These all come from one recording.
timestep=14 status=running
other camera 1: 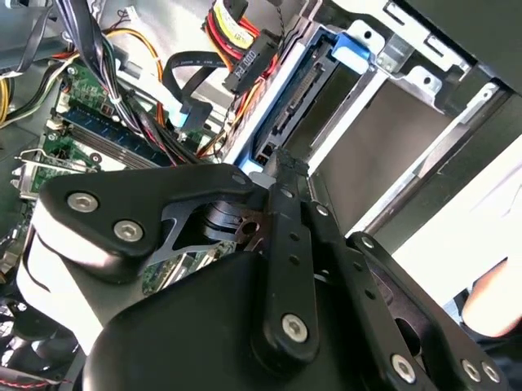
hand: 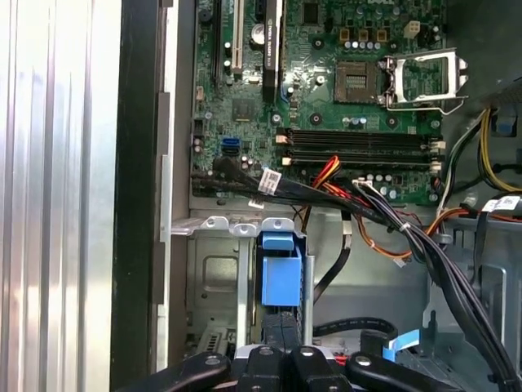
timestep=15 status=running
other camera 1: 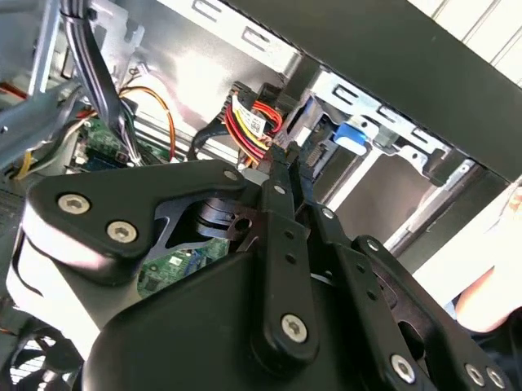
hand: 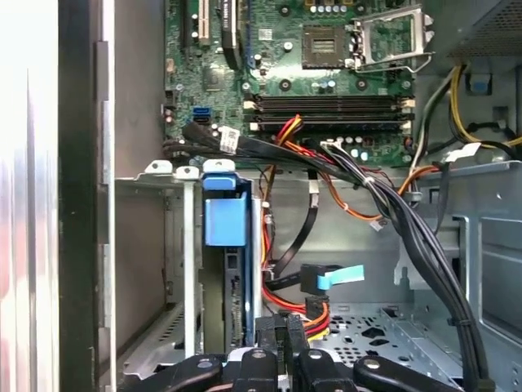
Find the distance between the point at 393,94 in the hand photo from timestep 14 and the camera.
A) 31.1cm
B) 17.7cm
A
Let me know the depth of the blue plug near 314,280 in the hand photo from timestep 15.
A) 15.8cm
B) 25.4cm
A
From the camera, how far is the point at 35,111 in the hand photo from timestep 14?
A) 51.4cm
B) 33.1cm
B
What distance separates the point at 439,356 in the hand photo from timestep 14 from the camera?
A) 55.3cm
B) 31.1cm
B
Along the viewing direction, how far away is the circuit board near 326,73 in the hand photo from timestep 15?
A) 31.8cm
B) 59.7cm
A
